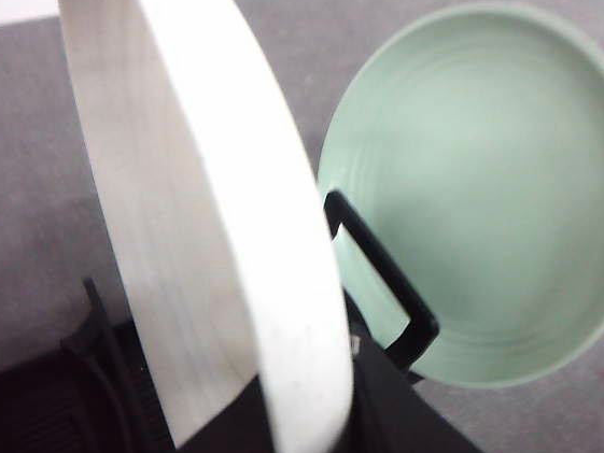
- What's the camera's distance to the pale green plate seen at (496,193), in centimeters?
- around 26.8 centimeters
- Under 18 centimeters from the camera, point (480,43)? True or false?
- false
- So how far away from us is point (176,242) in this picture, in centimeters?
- around 20.2 centimeters
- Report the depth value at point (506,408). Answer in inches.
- around 12.2 inches
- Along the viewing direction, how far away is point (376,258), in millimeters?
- around 281 millimeters
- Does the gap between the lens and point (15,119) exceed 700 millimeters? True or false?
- false
